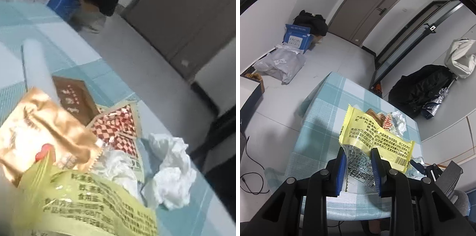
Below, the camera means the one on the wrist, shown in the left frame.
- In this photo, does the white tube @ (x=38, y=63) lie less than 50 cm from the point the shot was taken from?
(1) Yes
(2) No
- 1
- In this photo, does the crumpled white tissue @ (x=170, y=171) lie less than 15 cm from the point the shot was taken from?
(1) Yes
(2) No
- 2
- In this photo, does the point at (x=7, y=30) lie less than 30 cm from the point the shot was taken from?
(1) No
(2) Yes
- 2
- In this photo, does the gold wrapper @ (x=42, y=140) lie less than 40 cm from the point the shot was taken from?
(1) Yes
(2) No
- 1
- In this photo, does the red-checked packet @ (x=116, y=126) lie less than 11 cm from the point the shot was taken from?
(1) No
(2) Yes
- 1
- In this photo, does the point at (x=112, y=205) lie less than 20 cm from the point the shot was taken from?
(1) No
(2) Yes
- 2
